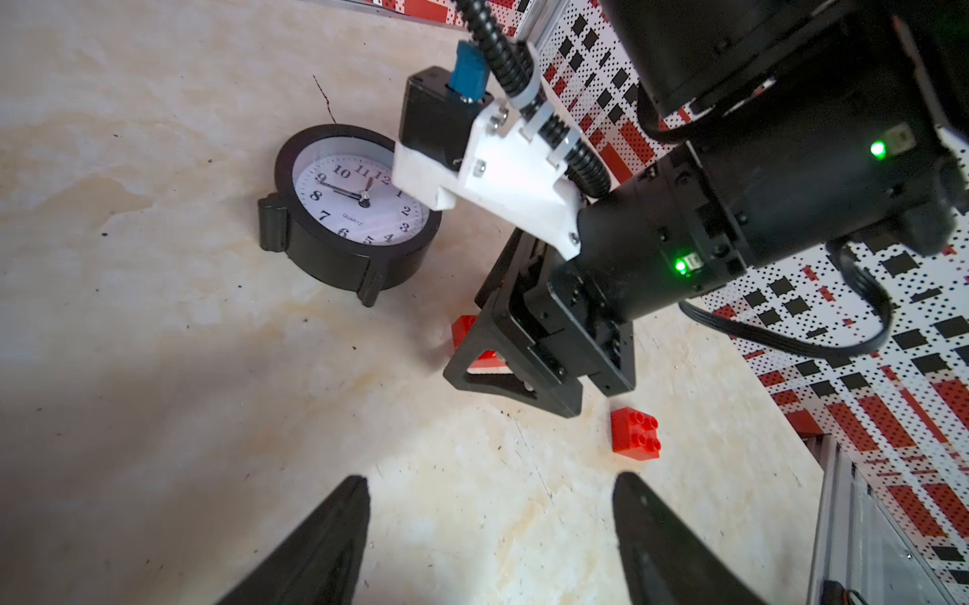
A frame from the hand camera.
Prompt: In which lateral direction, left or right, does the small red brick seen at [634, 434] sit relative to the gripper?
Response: Right

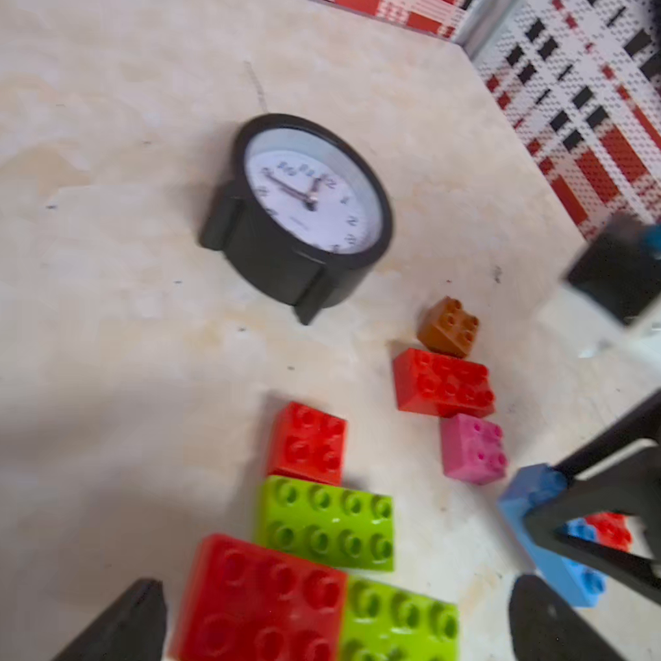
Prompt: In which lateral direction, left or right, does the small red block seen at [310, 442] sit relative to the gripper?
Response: Left

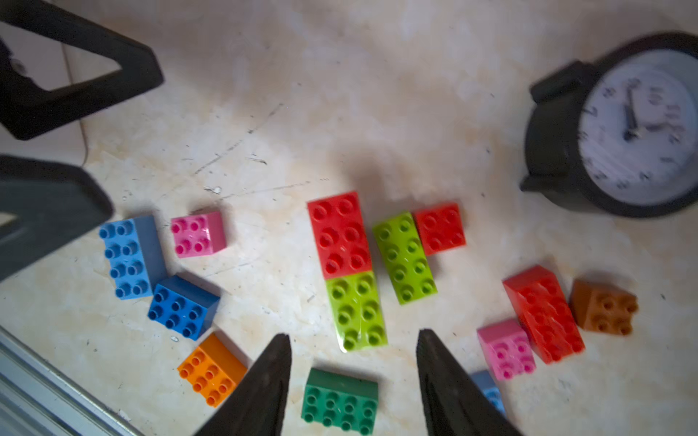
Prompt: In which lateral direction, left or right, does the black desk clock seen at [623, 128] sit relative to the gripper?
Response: Right

